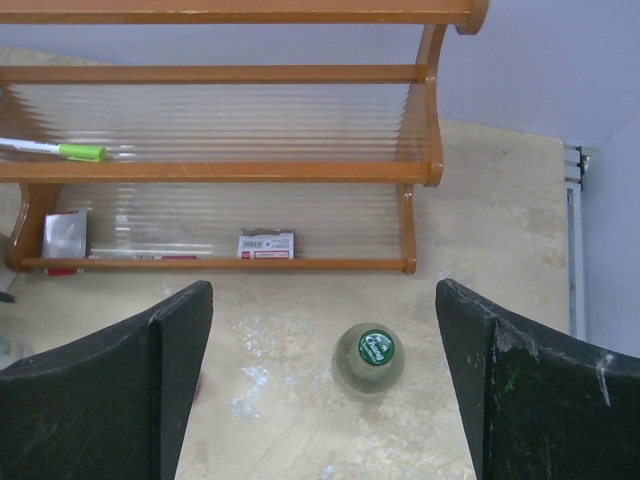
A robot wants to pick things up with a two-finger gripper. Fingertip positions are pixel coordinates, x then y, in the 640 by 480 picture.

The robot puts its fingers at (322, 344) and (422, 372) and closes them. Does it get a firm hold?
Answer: Yes

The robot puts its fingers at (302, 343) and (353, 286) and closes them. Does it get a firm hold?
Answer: No

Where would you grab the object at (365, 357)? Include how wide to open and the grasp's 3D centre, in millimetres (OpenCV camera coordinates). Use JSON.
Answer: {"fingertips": [[342, 386], [397, 329]], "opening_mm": 65, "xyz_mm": [36, 91, 317]}

